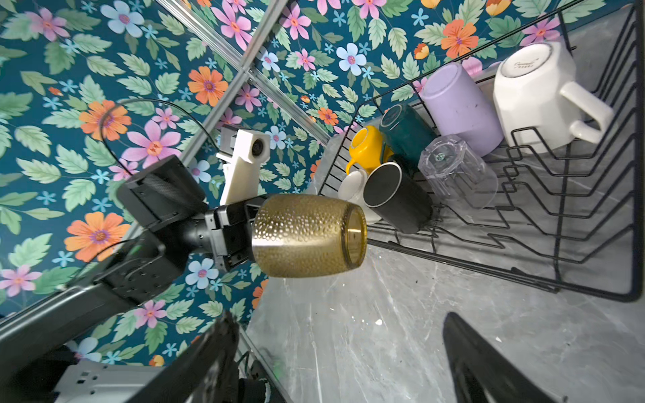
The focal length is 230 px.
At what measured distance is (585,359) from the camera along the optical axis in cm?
21.6

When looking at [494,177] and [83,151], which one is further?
[83,151]

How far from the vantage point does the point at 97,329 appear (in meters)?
0.576

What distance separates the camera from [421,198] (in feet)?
1.195

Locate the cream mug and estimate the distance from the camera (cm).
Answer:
(352, 188), 44.8 cm

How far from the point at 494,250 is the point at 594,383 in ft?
0.467

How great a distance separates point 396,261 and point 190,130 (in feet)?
2.371

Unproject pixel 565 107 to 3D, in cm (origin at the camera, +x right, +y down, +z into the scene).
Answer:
(25.8, -9.3, 25.5)

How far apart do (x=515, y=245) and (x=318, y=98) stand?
2.354 ft

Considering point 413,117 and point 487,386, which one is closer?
point 487,386

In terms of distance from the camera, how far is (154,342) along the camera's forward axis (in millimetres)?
640

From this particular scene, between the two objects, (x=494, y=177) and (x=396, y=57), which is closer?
(x=494, y=177)

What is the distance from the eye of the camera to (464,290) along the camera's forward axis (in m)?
0.318

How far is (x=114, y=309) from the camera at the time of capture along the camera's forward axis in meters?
0.273

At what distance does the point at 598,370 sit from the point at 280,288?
0.630 meters

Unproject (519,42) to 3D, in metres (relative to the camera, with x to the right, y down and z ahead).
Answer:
(0.362, -0.286, 0.451)

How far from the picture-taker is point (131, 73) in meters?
0.641

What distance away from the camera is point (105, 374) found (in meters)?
0.349
